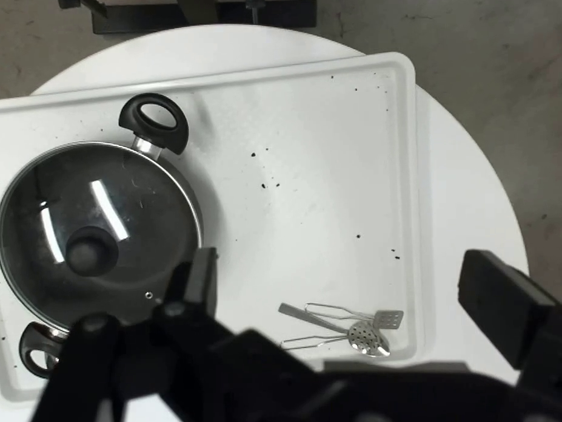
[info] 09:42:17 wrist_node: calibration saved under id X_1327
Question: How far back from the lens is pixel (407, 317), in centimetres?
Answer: about 66.5 cm

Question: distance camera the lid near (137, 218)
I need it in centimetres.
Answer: about 59.4 cm

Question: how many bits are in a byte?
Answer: eight bits

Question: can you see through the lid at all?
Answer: yes, it looks like glass

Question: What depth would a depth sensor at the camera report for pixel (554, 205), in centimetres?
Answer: about 145.3 cm

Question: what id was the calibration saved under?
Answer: it was saved under id X_1327.

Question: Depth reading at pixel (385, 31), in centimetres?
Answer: about 131.3 cm

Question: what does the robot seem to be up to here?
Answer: it seems to be handling kitchen things on a table, though the exact task isn't clear.

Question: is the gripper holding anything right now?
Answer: it doesn't look like it's holding anything, the space between its black fingers looks empty.

